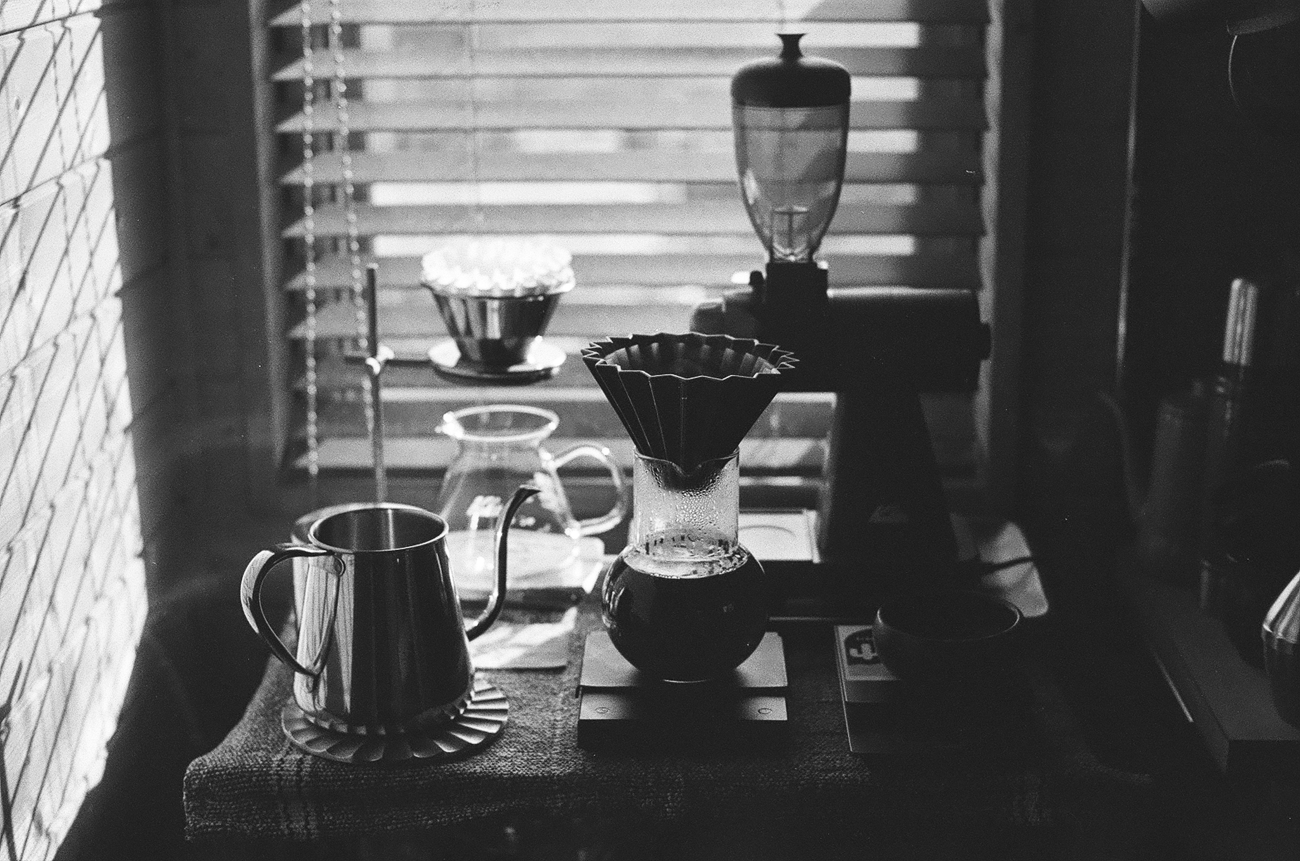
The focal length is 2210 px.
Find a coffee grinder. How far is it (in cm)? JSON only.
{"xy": [843, 342], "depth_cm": 151.6}
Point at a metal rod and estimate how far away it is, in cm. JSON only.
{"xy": [376, 372], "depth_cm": 155.3}
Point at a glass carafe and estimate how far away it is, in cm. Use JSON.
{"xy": [685, 575], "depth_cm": 141.3}
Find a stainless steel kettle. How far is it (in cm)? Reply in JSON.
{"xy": [378, 618], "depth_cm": 137.7}
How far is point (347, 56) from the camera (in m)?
1.73
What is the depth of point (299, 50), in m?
1.76
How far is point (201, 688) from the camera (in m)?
1.76
